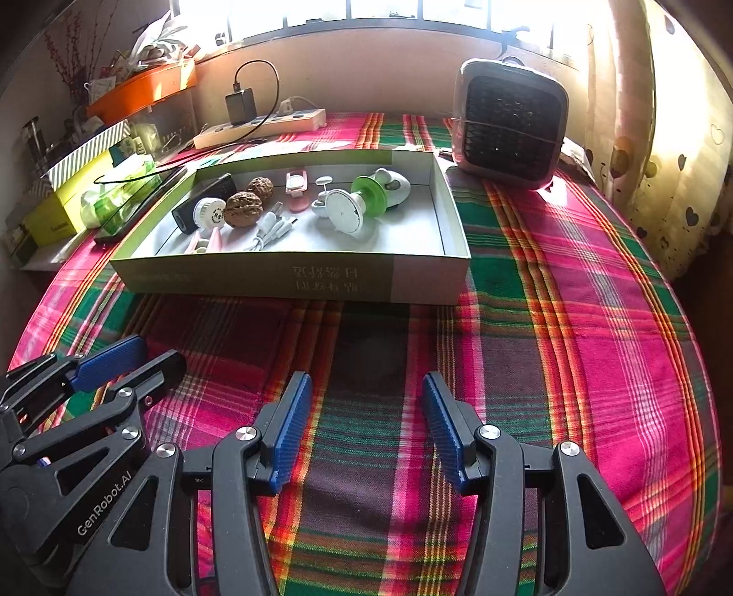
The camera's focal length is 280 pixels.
Looking through the camera, the spot at 338,320 is about 15 cm away.
Looking through the camera, the spot at 420,267 is about 13 cm away.
Looking through the camera, the spot at 319,364 is about 13 cm away.
Looking through the camera, the spot at 261,378 is about 13 cm away.
Looking through the camera, the spot at 473,498 is about 9 cm away.
Looking through the camera, the spot at 227,292 is about 16 cm away.
